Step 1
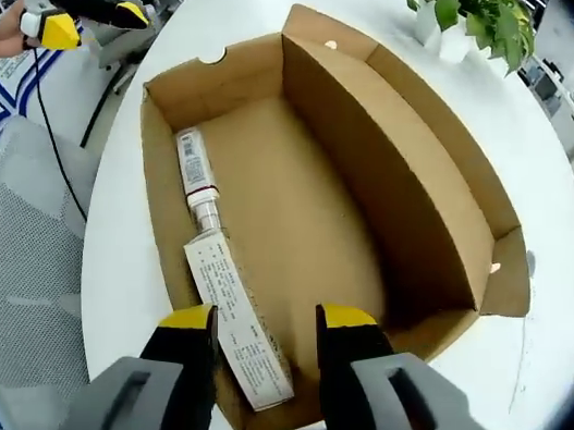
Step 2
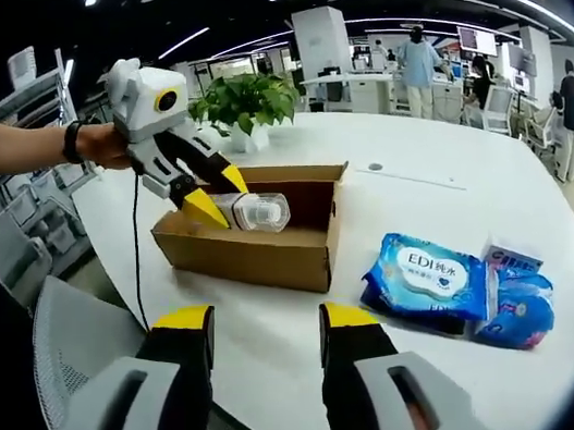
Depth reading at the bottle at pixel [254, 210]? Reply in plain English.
7.6 inches from the camera.
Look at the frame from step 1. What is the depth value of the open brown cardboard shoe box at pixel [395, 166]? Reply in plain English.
It's roughly 5.5 inches from the lens.
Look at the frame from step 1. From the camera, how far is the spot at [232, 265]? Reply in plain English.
Somewhere near 5.1 inches.
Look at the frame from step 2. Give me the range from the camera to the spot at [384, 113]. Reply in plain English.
Somewhere near 112.4 inches.
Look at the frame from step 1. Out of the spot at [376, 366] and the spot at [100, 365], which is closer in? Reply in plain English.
Closer: the spot at [376, 366]
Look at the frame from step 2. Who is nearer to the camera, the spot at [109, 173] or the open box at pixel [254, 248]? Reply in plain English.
The closer one is the open box at pixel [254, 248].
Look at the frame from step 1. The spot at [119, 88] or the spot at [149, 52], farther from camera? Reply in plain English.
It would be the spot at [119, 88].
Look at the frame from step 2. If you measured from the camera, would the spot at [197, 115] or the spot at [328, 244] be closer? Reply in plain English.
The spot at [328, 244] sits closer.
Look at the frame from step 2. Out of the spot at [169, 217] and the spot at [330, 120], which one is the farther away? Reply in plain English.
The spot at [330, 120] sits farther back.
